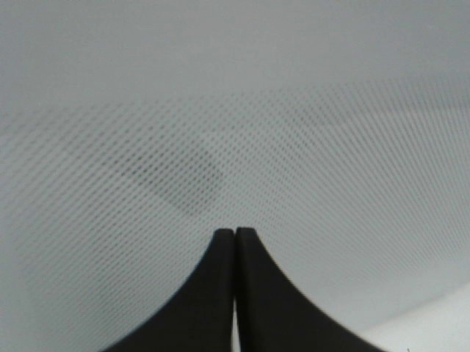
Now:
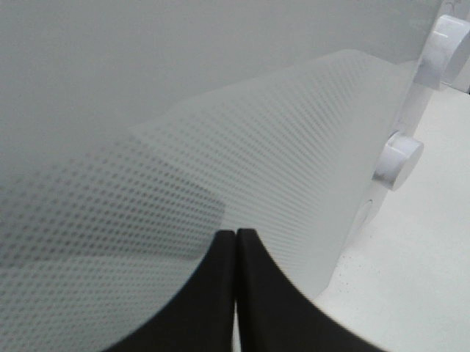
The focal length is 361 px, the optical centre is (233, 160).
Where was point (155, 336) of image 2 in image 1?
on the gripper
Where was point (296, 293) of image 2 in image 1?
on the gripper
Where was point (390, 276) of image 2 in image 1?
out of view
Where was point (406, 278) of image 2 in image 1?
out of view
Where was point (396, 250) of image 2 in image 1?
out of view
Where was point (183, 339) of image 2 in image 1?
on the gripper
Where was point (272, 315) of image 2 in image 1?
on the gripper
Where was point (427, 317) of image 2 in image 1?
out of view
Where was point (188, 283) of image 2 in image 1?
on the gripper
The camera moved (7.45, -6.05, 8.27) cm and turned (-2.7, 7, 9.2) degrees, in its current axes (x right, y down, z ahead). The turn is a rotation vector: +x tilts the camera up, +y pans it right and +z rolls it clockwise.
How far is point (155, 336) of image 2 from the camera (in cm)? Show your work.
Match in image 1: it moves with the camera, so can't triangulate
Depth by eye ~ 6.3 cm
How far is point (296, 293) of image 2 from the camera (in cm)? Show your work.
Match in image 1: it moves with the camera, so can't triangulate
Depth by eye ~ 8.0 cm
